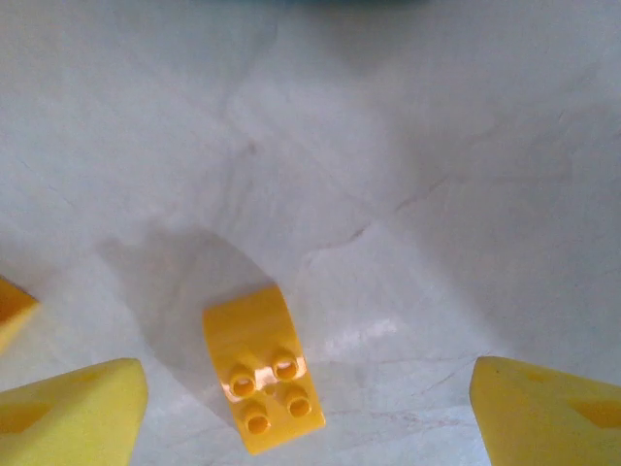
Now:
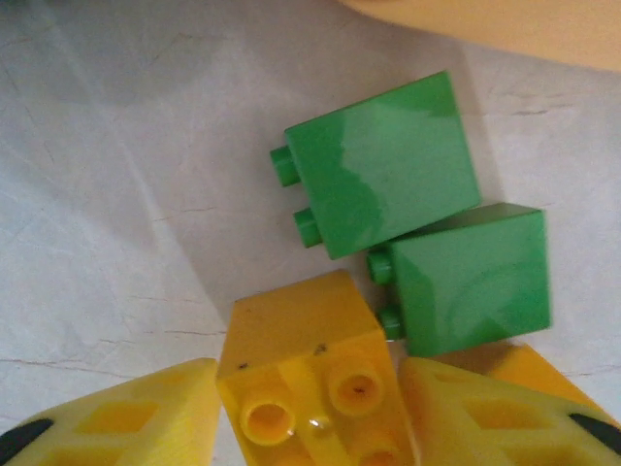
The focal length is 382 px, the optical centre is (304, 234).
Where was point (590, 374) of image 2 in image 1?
[73, 264]
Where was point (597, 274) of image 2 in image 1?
[14, 184]
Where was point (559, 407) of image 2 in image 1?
on the gripper
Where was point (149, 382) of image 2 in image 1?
on the gripper
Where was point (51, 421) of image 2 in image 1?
on the gripper
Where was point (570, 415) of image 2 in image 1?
on the gripper
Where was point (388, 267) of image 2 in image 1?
out of view
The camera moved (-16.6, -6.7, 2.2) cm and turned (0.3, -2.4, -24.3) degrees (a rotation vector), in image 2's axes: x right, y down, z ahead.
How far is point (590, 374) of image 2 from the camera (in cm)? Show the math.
In image 1: (73, 264)
Lens distortion: small
Corrected for the turn = (73, 264) rotated by (-0.3, 2.4, 24.3) degrees = (101, 173)
Disparity in x = 101 - 590 = -489 px
Pixels from centre = 101 - 304 = -203 px
Depth = (focal length * move right - pixels from centre * move ahead) / disparity = (382 * (-16.6) - (-203) * 2.2) / (-489) = (-6341.2 - (-446.6)) / (-489) = -5894.6 / (-489) = 12.1 cm
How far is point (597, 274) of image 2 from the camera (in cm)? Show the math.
In image 1: (14, 184)
Lens distortion: small
Corrected for the turn = (14, 184) rotated by (-0.3, 2.4, 24.3) degrees = (82, 79)
Disparity in x = 82 - 597 = -515 px
Pixels from centre = 82 - 304 = -222 px
Depth = (focal length * move right - pixels from centre * move ahead) / disparity = (382 * (-16.6) - (-222) * 2.2) / (-515) = (-6341.2 - (-488.4)) / (-515) = -5852.8 / (-515) = 11.4 cm
